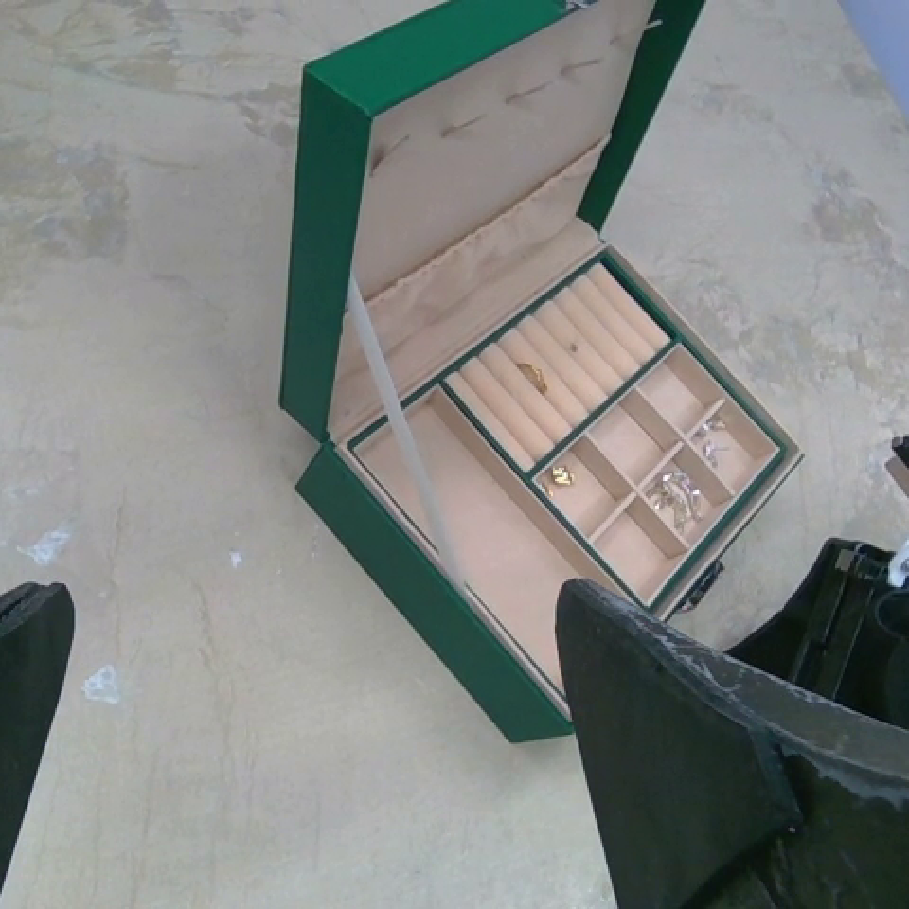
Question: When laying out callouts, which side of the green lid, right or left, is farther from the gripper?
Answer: right

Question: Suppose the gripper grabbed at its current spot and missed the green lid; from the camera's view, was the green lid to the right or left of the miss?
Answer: right

